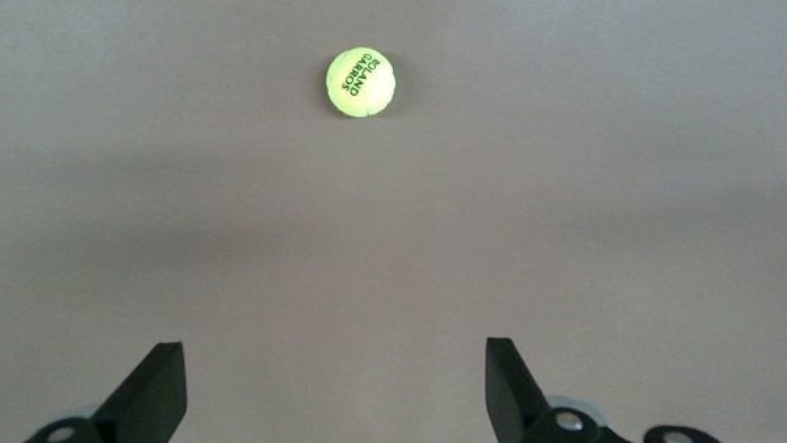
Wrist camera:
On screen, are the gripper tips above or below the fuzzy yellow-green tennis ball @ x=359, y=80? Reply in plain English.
The gripper tips appear below the fuzzy yellow-green tennis ball @ x=359, y=80 in the picture.
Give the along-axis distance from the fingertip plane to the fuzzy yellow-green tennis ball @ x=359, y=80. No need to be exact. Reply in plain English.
328 millimetres from the fingertips.
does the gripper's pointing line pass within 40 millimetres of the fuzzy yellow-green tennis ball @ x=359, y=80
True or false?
false
